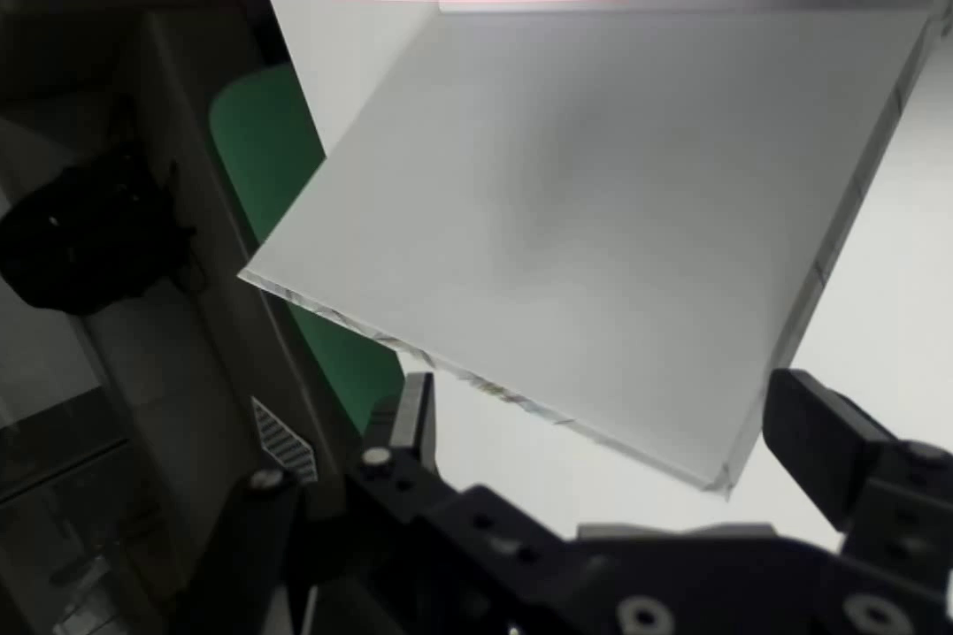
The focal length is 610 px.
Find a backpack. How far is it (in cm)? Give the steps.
Location: (88, 240)
Edge pixels: (13, 288), (168, 190)
Size in pixels = √((168 − 13)² + (288 − 190)²) = 183 px
Real size ≈ 46.3 cm
Depth = focal length × real size / size in pixels = 610 × 46.3 / 183 = 154.3 cm
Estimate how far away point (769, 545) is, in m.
0.09
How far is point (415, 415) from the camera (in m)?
0.14
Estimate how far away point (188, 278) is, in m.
1.64
